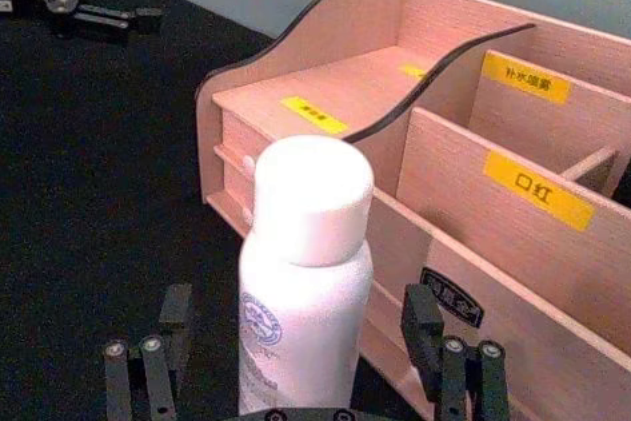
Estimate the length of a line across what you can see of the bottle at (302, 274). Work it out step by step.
True size ≈ 4.1 cm
Endpoints: (239, 274), (371, 276)
Apparent size = √((371 − 239)² + (276 − 274)²) = 132 px
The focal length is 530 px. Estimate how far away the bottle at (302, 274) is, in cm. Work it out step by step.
Distance = focal length × true size ÷ apparent size = 530 × 4.1 ÷ 132 = 16.5 cm
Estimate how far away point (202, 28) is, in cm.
69.1
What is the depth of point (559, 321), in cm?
17.5
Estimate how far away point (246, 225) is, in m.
0.341
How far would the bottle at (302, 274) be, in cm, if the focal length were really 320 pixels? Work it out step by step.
Distance = focal length × true size ÷ apparent size = 320 × 4.1 ÷ 132 = 9.9 cm
